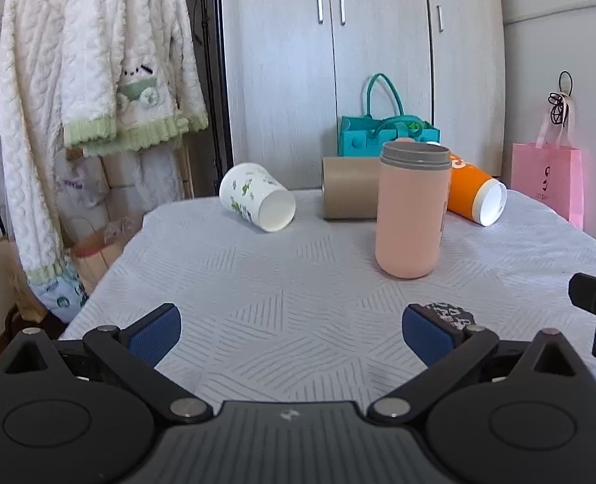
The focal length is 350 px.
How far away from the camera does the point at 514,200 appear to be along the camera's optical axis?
0.486 m

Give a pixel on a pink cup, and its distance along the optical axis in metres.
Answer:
(411, 210), 0.267 metres

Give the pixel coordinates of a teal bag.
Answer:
(381,134)

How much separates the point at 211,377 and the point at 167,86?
0.748 m

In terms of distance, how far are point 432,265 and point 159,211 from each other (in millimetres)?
367

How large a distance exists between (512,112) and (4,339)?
7.258ft

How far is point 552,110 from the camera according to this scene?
814mm

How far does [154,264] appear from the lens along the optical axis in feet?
1.105

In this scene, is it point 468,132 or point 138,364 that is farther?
point 468,132

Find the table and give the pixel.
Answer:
(283, 292)

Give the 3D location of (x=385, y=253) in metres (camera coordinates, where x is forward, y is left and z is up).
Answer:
(0.298, -0.077, -0.011)

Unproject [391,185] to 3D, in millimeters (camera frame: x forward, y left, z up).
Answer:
(268, -75, 45)

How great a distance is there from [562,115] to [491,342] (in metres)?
1.101

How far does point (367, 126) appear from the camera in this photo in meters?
1.025

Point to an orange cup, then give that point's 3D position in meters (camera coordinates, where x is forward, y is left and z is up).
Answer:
(471, 192), at (0.388, -0.215, 0.059)

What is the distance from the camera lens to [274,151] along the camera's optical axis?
1.088 meters

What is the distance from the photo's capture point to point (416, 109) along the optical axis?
1078mm

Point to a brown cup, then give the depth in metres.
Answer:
(348,187), 0.393 metres

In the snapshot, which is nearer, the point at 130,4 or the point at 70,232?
the point at 130,4

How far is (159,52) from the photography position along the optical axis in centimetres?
73.4

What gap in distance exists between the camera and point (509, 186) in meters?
1.144

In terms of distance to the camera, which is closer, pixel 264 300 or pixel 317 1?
pixel 264 300
